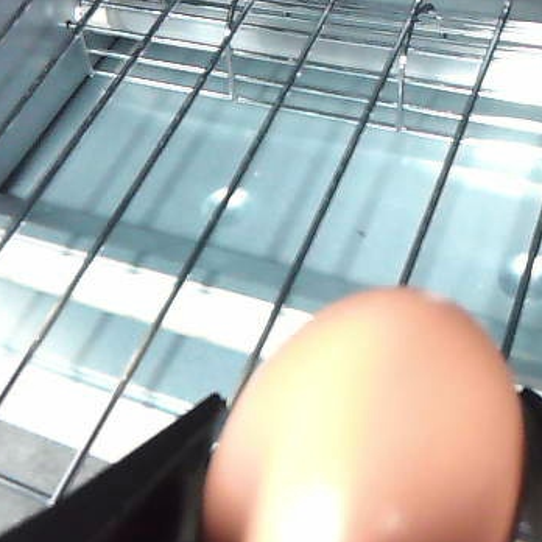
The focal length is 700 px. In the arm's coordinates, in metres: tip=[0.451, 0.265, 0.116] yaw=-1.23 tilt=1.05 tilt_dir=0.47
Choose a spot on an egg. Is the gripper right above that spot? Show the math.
Egg: at (363, 464)
Going straight down, the gripper lands at: (374, 413)
Error right in the picture ~ 0.004 m
Error up in the picture ~ -0.019 m
Picture right, in the arm's axes = (cos(yaw), sin(yaw)) = (cos(-1.23), sin(-1.23)) = (0.334, -0.942)
Picture up, in the arm's axes = (-sin(yaw), cos(yaw)) = (0.942, 0.334)
Move = error right * picture right + error up * picture up = 0.004 * (0.334, -0.942) + (-0.019) * (0.942, 0.334) = (-0.017, -0.010) m
Target = tip + move = (0.451, 0.265) + (-0.017, -0.010) = (0.434, 0.255) m
Distance to move = sqrt((-0.017)**2 + (-0.010)**2) = 0.01972 m
Lined up (within 0.02 m)? 0.01972 < 0.02, so yes
